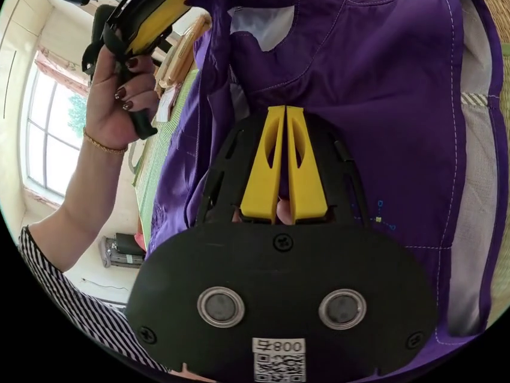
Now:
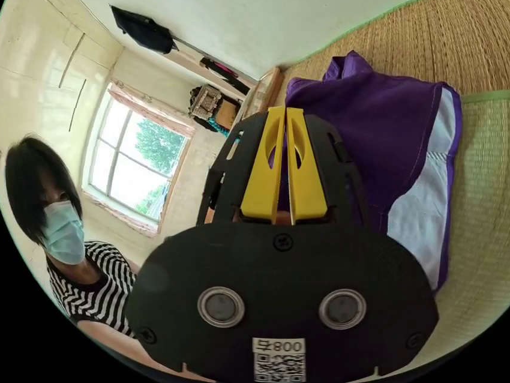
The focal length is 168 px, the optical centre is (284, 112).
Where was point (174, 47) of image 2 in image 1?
out of view
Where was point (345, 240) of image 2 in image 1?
on the gripper
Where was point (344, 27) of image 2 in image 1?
out of view
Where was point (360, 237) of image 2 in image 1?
on the gripper
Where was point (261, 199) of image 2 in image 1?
on the gripper
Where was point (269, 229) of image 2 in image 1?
on the gripper
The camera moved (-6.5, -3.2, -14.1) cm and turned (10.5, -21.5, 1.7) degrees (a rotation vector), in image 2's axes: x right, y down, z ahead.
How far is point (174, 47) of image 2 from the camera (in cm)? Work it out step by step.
Same point in image 1: out of view, so can't triangulate
Estimated depth ≈ 107.8 cm
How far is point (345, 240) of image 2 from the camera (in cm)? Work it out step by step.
Same point in image 1: it moves with the camera, so can't triangulate
Estimated depth ≈ 4.4 cm
